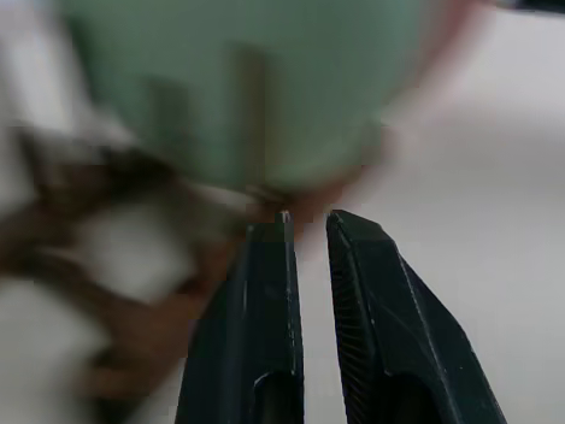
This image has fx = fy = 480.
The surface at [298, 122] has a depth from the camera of 0.173 meters.
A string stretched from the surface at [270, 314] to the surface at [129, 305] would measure 0.120 meters.
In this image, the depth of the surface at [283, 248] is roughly 0.079 meters.
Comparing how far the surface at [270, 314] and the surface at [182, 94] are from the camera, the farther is the surface at [182, 94].
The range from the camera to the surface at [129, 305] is 0.171 meters.
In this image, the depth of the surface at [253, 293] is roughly 0.069 meters.
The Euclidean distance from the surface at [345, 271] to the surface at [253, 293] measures 0.018 meters.
